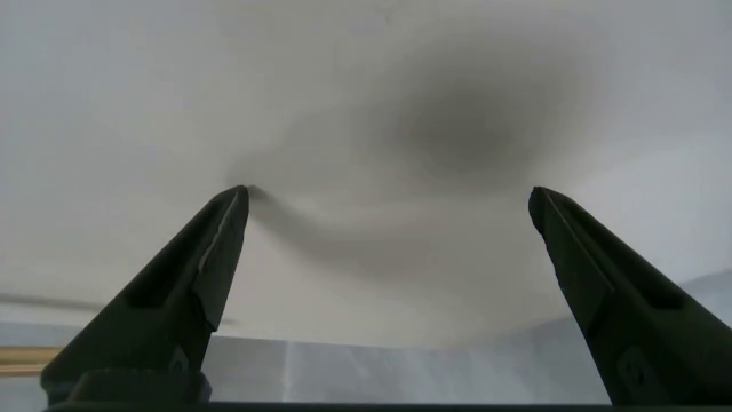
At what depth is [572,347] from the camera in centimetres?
55.1

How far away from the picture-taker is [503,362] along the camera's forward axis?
1.969ft

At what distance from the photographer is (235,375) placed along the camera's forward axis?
0.752m

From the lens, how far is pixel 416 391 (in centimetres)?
67.6

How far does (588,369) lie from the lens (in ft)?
1.745

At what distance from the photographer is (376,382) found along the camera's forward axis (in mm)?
730

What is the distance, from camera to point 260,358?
0.799m

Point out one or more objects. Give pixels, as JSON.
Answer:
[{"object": "cabinet door", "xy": [366, 103]}]

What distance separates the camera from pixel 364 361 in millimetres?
762
